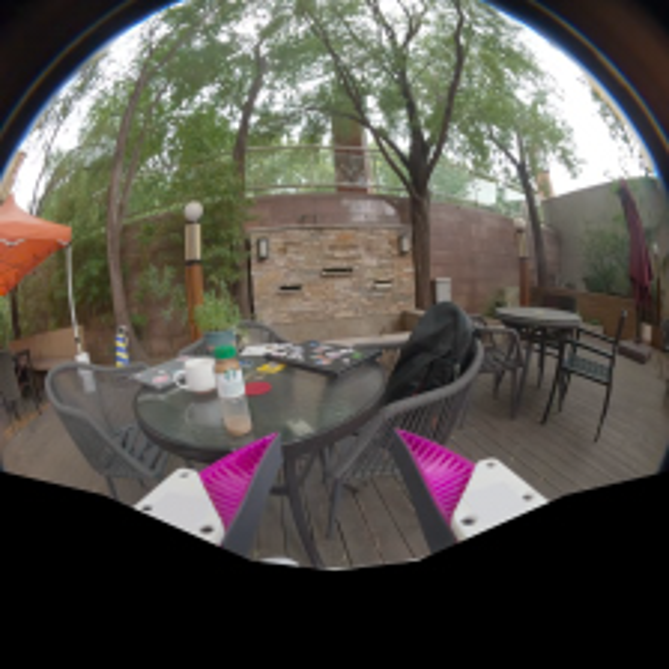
Estimate how far from the lens the stone fireplace at <330, 270> is. (Unit: centimetres)
=> 388.7 cm
How much distance separates the camera from the white cup at <198, 374>, in centimetres?
=> 60.8 cm
Looking at this photo, is point <330, 186> or point <383, 503> farther from where the picture was taken?
=> point <330, 186>
